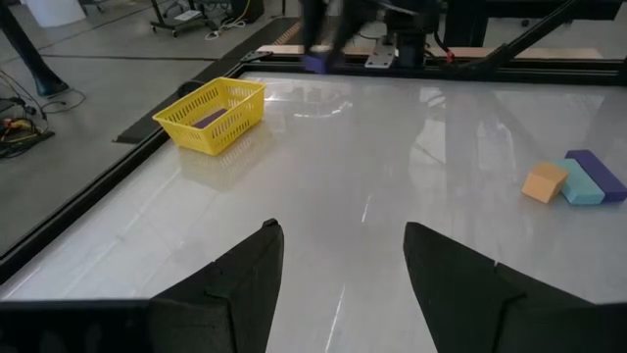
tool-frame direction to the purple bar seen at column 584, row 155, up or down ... down
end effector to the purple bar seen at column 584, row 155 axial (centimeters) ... 27
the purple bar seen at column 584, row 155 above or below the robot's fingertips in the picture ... above
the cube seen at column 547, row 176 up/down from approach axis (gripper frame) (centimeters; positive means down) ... 6
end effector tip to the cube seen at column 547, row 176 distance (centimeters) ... 33
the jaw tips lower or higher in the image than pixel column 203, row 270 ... higher
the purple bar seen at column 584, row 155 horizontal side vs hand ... right
